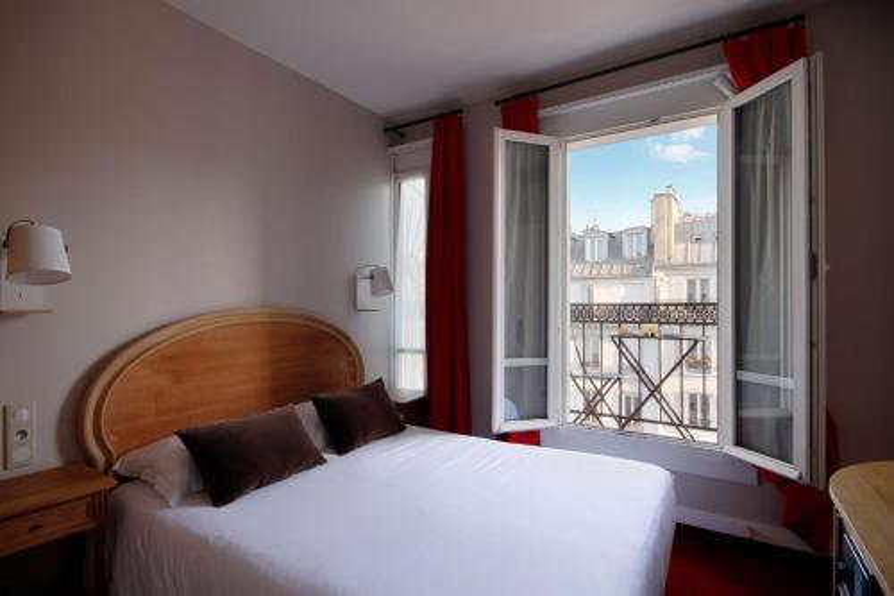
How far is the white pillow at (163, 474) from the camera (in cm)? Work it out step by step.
Edges: (115, 473), (185, 446)
Actual size ≈ 30.9 cm
Size in pixels = √((185 - 115)² + (473 - 446)²) = 75 px
Focal length ≈ 450 px
Depth = focal length · actual size / size in pixels = 450 · 30.9 / 75 = 185.4 cm
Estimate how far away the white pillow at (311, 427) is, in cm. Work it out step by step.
Edges: (301, 402), (326, 451)
Actual size ≈ 29.9 cm
Size in pixels = √((326 - 301)² + (451 - 402)²) = 55 px
Depth = focal length · actual size / size in pixels = 450 · 29.9 / 55 = 244.6 cm
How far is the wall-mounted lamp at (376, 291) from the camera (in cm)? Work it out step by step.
Edges: (374, 264), (374, 311)
Actual size ≈ 34.2 cm
Size in pixels = 311 - 264 = 47 px
Depth = focal length · actual size / size in pixels = 450 · 34.2 / 47 = 327.4 cm
